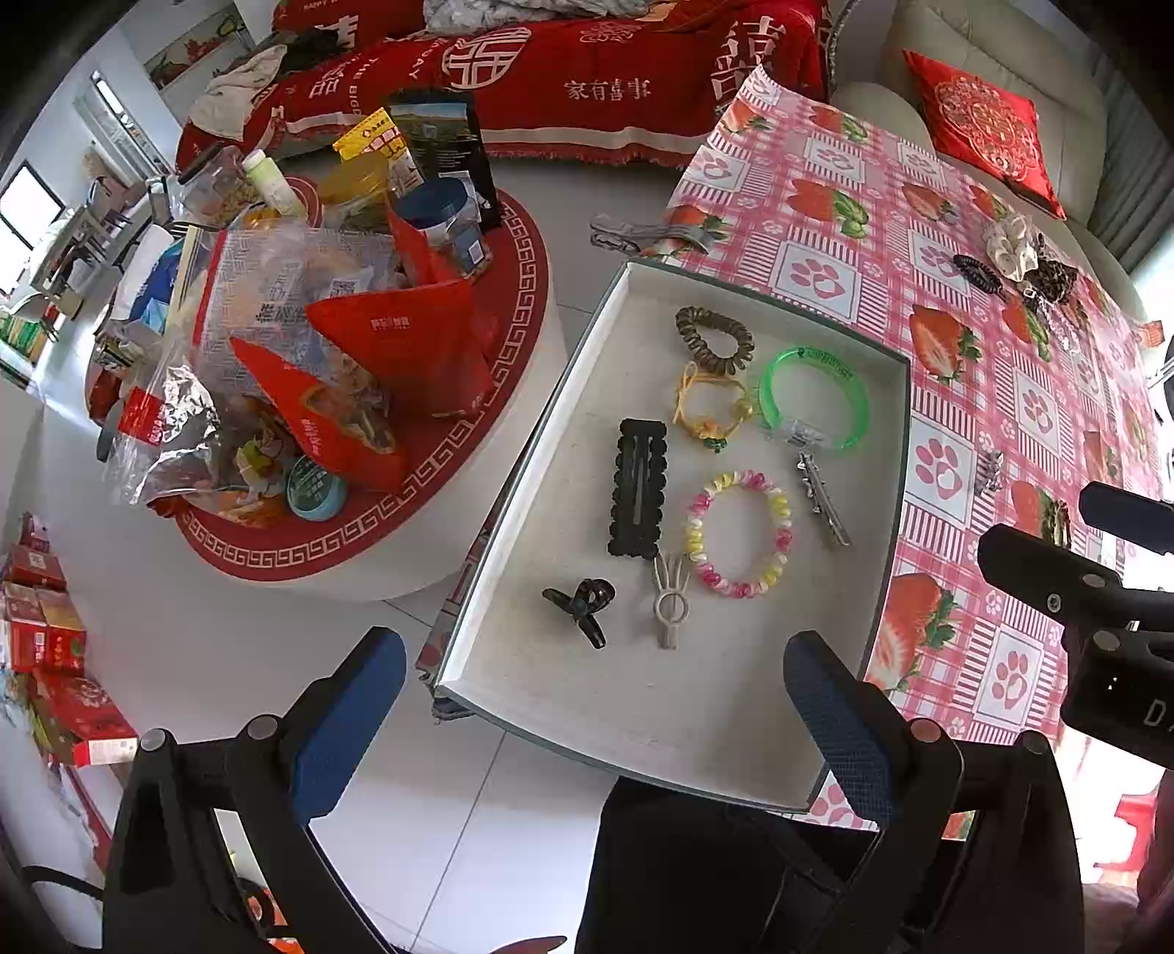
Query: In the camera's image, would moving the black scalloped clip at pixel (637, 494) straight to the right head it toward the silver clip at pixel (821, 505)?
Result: yes
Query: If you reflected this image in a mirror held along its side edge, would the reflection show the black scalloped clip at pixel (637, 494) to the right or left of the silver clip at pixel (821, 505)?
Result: right
